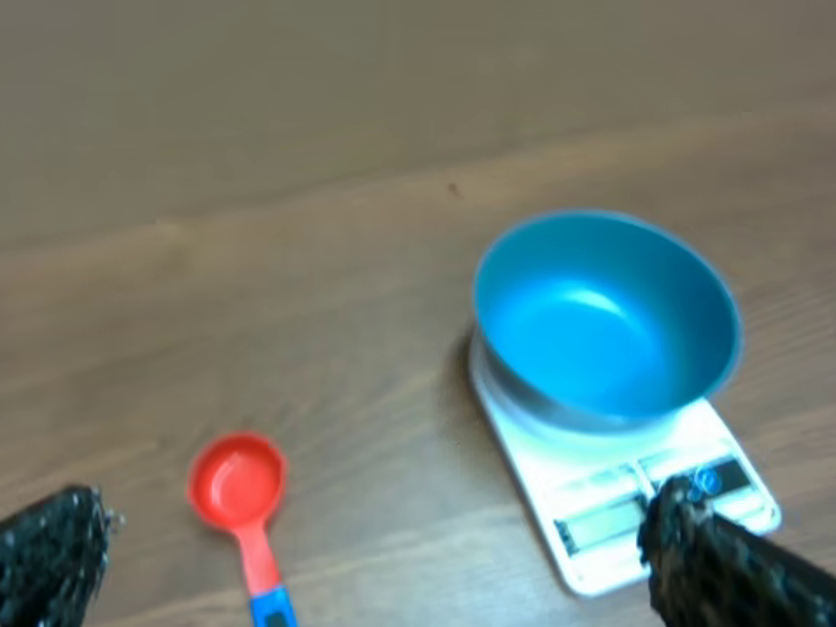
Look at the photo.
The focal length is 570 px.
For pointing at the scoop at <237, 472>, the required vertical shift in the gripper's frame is down.
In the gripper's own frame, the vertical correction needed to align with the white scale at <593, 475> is 19.1 cm down.
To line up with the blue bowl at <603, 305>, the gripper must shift right.
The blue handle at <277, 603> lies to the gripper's left.
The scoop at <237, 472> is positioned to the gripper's left.
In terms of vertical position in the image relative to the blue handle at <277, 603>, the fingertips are further up.
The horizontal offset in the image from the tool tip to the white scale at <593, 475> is 14.1 cm right.
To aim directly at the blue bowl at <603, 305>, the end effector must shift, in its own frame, down.
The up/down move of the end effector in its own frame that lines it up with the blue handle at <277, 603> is 23.4 cm down.
